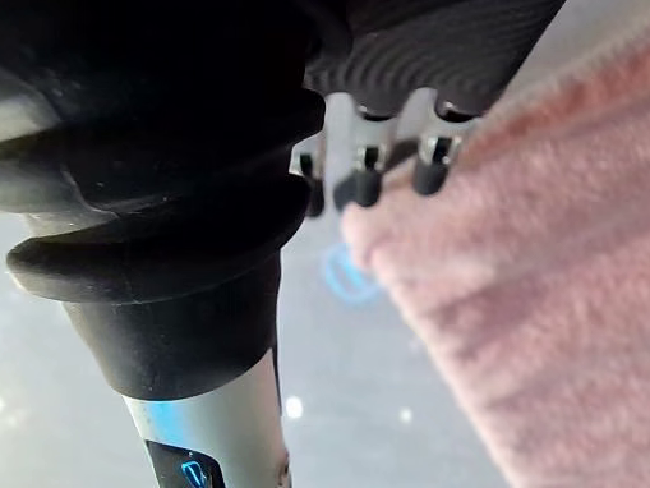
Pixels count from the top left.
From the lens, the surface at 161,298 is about 6.2cm away.
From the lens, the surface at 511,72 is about 9.8cm away.
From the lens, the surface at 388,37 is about 8.5cm away.
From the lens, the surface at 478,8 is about 7.4cm away.
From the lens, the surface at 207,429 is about 8.1cm away.
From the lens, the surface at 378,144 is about 15.6cm away.
